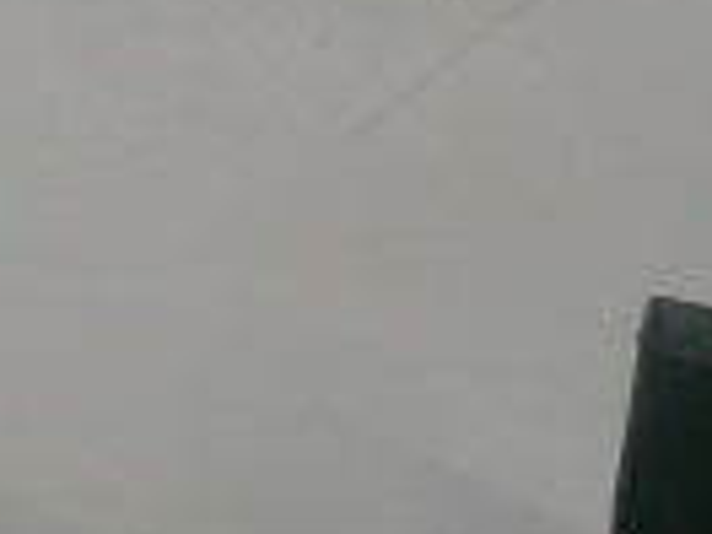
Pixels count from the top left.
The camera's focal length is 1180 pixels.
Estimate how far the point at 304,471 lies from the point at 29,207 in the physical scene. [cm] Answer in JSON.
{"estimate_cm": 8.5}
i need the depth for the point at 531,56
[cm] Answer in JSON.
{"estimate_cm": 25.5}
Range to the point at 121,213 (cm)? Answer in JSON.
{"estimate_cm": 21.4}
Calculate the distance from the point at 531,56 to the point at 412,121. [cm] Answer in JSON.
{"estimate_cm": 3.5}
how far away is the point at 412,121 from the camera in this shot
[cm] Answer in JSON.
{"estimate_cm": 23.6}
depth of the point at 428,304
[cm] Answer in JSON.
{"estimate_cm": 19.2}
